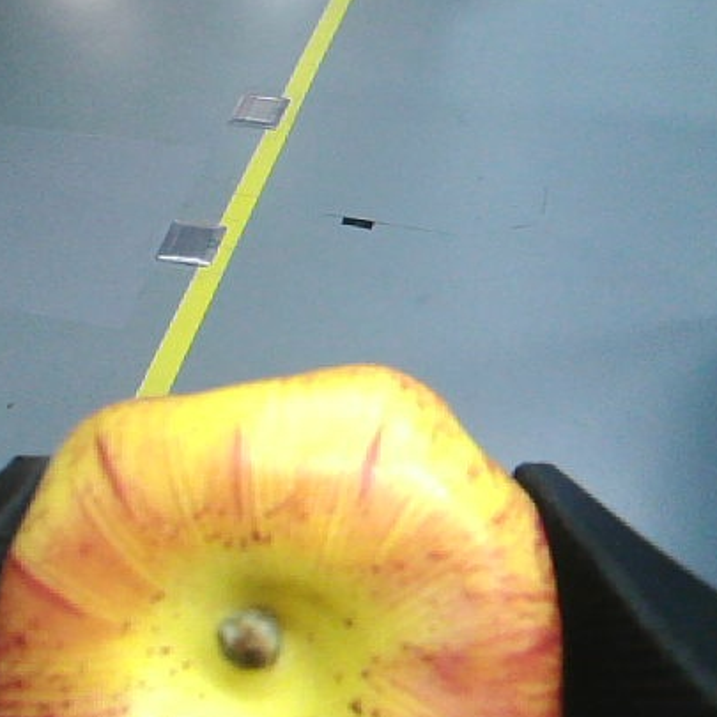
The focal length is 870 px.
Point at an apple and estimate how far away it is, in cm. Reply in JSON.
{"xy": [287, 567], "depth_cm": 9.6}
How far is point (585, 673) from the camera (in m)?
0.096
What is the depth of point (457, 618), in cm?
9.4
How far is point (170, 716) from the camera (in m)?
0.093
